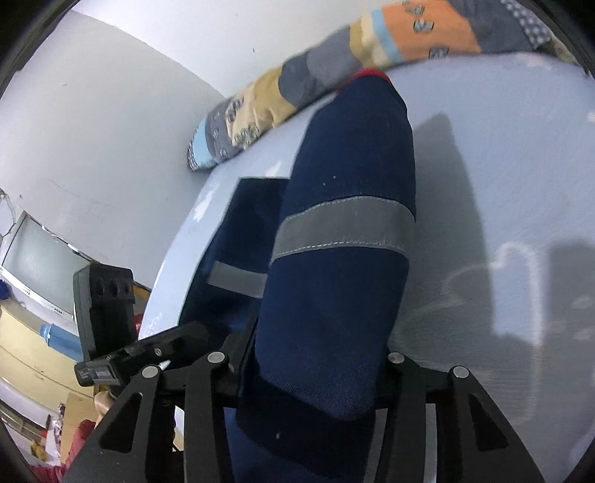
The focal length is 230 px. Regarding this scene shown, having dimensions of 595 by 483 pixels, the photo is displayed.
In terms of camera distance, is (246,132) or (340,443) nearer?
(340,443)

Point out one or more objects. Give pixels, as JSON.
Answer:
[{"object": "window", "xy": [37, 260]}]

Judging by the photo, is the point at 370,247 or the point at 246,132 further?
the point at 246,132

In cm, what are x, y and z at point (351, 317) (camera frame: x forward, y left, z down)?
(7.7, -1.7, 2.2)

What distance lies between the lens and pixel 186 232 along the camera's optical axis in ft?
2.33

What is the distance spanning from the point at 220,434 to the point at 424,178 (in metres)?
0.25

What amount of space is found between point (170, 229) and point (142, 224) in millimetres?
127

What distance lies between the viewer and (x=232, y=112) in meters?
0.62

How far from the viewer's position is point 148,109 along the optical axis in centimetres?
71.2

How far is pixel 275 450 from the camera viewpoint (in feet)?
0.21

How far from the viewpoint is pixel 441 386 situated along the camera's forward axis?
0.06m

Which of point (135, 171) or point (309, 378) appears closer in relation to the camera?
point (309, 378)

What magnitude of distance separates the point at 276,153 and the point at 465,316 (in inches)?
19.43

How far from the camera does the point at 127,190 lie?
684 mm

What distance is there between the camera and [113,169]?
63.3 cm

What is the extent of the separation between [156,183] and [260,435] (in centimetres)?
99.5

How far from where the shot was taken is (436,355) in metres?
0.13

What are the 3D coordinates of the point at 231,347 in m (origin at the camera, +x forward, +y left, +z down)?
(0.088, 0.030, 0.039)
